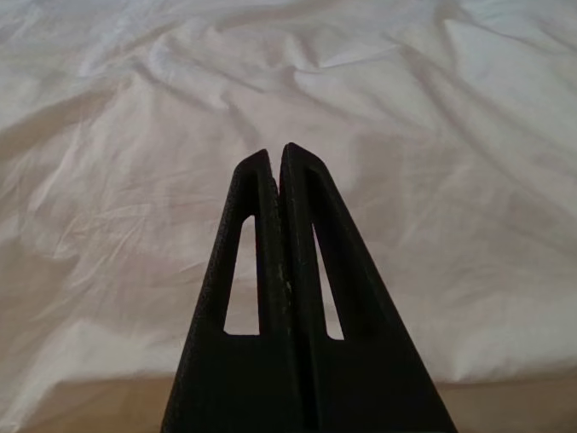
how far away is the spot at (x=161, y=241) from the camera in this shot
Reply in plain English.
=> I'd estimate 328 millimetres.
Depth-wise, the spot at (x=141, y=199) or the spot at (x=201, y=14): which comes first? Reply in plain English.
=> Pretty sure it's the spot at (x=141, y=199).
Let me know the depth of the spot at (x=257, y=27). Reply in plain English.
=> I'd say 443 millimetres.
200 millimetres — is the spot at (x=250, y=32) closer than that to the camera? (Y/N)
=> N.
Give me the depth of the spot at (x=209, y=212). Reply in plain English.
=> The camera is 331 millimetres from the spot at (x=209, y=212).
